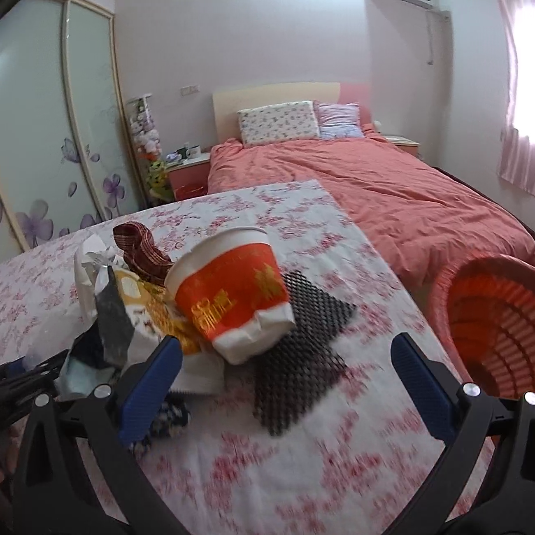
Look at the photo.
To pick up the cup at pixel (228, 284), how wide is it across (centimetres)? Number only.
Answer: 7.0
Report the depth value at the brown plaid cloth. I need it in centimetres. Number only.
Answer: 20.3
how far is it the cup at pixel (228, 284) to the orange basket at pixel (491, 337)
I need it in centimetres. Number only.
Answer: 44.6
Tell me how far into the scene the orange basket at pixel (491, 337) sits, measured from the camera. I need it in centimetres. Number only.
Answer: 32.9
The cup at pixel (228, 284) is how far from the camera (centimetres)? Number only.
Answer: 17.0
